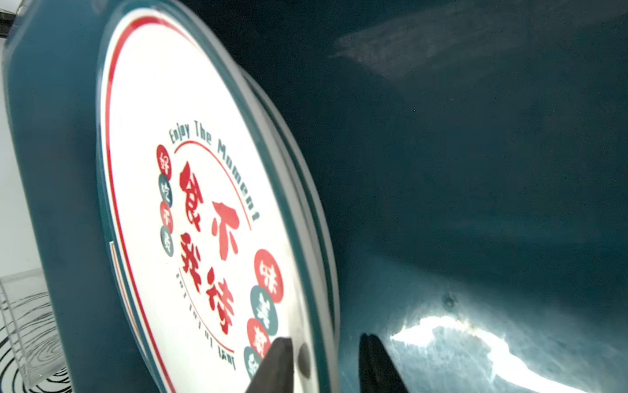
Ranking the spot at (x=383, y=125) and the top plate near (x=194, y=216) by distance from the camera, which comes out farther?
the top plate near (x=194, y=216)
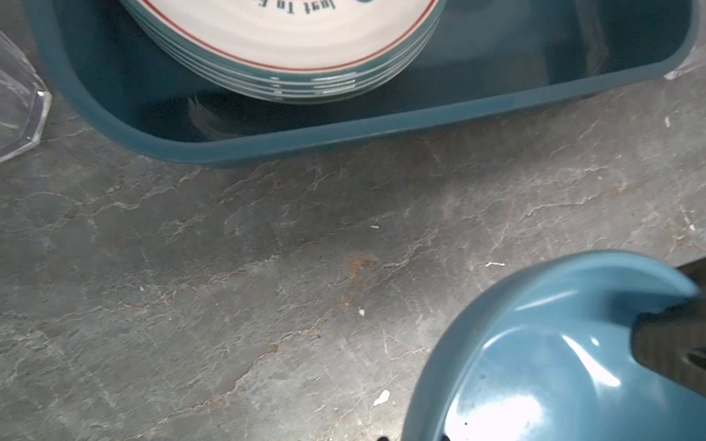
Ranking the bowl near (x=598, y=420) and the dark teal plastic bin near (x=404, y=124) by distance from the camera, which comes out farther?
the dark teal plastic bin
